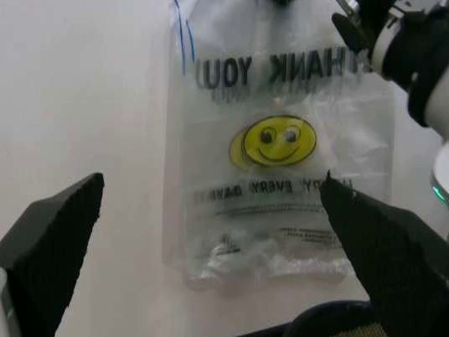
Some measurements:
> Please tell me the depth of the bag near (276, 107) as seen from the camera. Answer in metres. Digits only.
0.416
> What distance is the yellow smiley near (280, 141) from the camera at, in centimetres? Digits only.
42.4
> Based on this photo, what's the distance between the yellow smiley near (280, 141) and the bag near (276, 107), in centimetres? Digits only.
4.0
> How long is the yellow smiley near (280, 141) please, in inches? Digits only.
5.3
